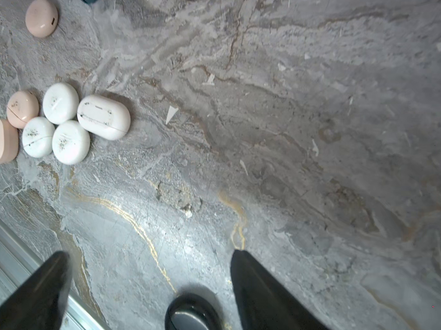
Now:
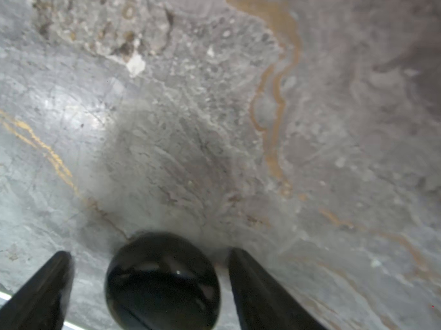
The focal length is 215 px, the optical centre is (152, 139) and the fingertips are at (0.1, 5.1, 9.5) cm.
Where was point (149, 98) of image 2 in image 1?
[192, 227]
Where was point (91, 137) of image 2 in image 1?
[168, 239]
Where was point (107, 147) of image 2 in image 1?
[174, 244]
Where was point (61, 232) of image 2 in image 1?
[145, 286]
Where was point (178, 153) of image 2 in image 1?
[204, 253]
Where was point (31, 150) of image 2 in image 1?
[142, 240]
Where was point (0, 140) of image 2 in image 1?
[130, 234]
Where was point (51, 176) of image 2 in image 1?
[148, 254]
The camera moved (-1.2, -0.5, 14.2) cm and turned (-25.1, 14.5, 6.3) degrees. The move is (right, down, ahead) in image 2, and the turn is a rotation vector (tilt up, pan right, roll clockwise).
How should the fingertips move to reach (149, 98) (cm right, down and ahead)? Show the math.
Same point in image 1: (192, 227)
Lens distortion: small, but non-square pixels can throw off triangulation
Depth ≈ 7.7 cm
Right of the camera ≈ -0.1 cm
Down from the camera ≈ -1.3 cm
Offset = (right, down, depth) - fingertips = (-0.1, -1.3, 7.7) - (0.1, 5.1, 9.5) = (-0.2, -6.4, -1.8) cm
Would the fingertips close on that exact spot? no
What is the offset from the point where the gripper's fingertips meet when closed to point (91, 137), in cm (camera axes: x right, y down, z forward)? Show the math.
Same point in image 1: (168, 239)
Lens distortion: small, but non-square pixels can throw off triangulation
Depth ≈ 8.6 cm
Right of the camera = (x - centre x) × depth / focal length = (91 - 152) × 8.6 / 215 = -2.4 cm
Down from the camera = (y - centre y) × depth / focal length = (137 - 139) × 8.6 / 215 = -0.1 cm
Offset = (right, down, depth) - fingertips = (-2.4, -0.1, 8.6) - (0.1, 5.1, 9.5) = (-2.5, -5.2, -0.9) cm
Would the fingertips close on that exact spot? no
